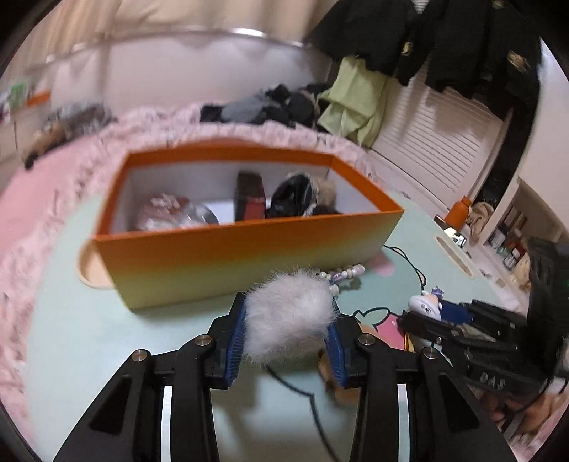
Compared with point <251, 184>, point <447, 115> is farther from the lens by 38.1 centimetres.
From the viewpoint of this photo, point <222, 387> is 6.3 centimetres away.
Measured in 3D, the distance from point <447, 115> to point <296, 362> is 98.6 centimetres.
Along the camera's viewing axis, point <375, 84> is 76.9 centimetres out.
